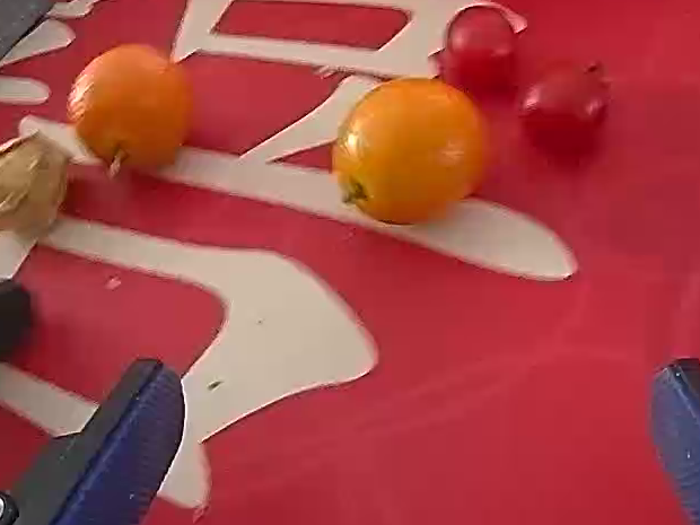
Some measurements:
[request] Edge to edge, how wide is the orange located at (412, 147)? I need it in mm. A rough figure will do. Format: JSON
[reply] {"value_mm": 34}
[request] I want to know how far the orange located at (412, 147) is from the camera. I need it in mm. A rough figure will do. Format: JSON
[reply] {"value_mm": 148}
